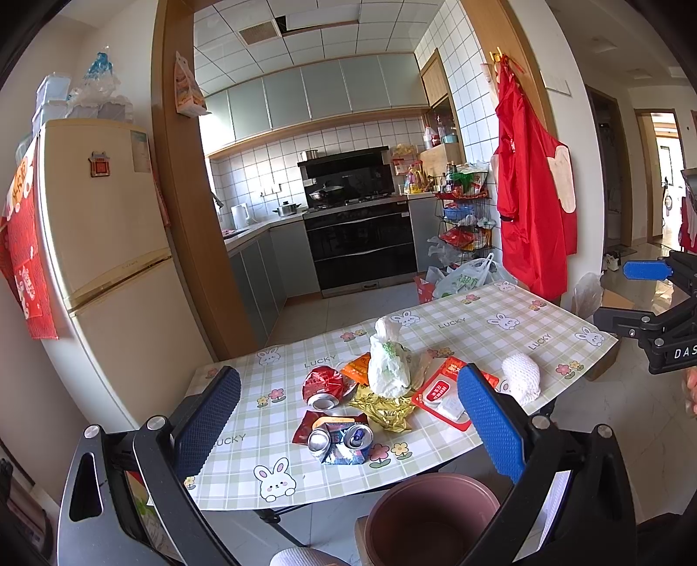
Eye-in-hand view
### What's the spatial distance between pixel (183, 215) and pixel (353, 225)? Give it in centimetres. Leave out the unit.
159.7

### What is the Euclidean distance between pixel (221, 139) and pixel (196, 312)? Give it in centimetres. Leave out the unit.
207.8

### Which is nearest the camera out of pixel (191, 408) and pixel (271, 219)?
pixel (191, 408)

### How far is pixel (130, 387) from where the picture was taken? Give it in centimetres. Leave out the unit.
49.9

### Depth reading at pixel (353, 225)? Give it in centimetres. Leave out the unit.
225.5

